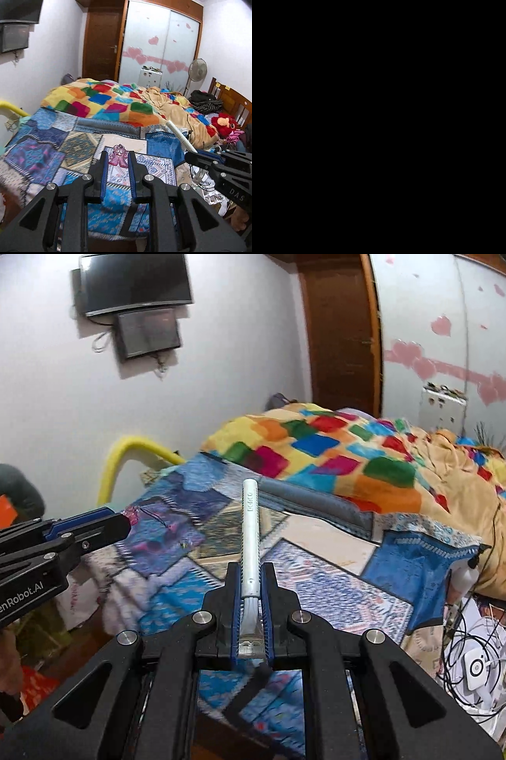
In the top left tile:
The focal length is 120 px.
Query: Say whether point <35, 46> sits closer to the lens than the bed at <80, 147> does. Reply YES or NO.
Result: NO
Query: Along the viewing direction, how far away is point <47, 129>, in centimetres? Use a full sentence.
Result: The camera is separated from point <47, 129> by 58.7 centimetres.
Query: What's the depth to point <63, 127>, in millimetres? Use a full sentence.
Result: Point <63, 127> appears at a camera distance of 668 millimetres.
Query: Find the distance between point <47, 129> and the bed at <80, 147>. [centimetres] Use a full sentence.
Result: Point <47, 129> and the bed at <80, 147> sit about 28.0 centimetres from each other.
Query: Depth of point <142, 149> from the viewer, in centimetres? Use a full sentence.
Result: In camera coordinates, point <142, 149> has a depth of 54.1 centimetres.
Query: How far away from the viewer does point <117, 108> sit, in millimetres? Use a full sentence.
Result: Seen from the camera, point <117, 108> lies at a depth of 743 millimetres.
